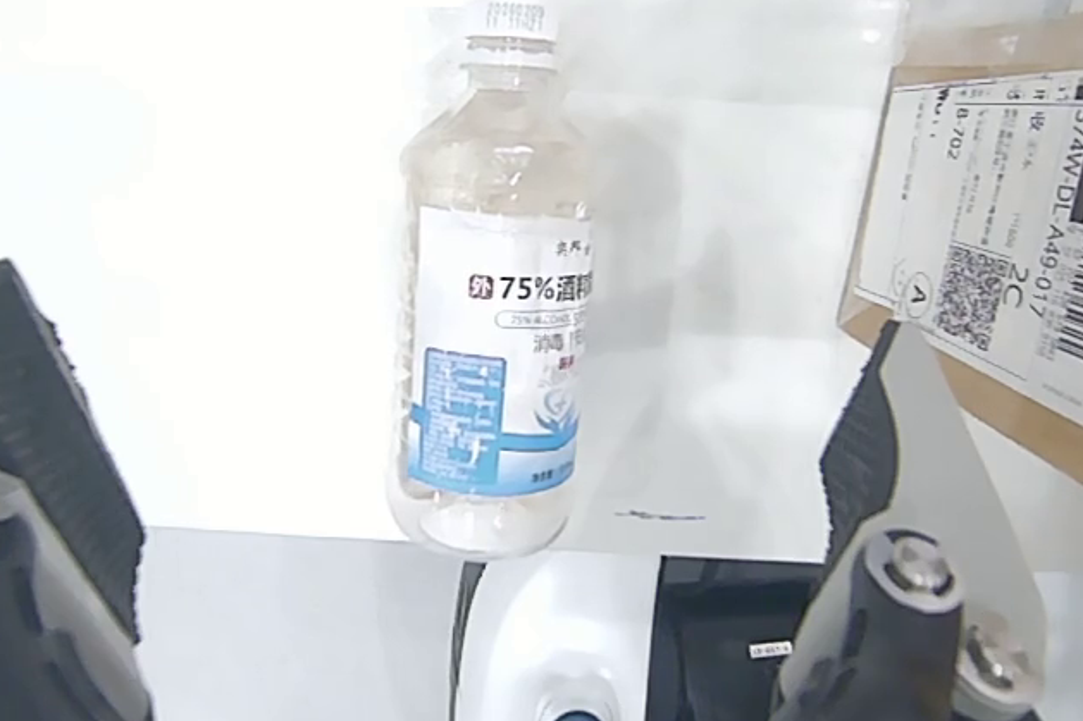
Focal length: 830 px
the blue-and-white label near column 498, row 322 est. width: 5 cm.
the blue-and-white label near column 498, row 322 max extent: 9 cm.
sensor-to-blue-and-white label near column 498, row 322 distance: 25 cm.
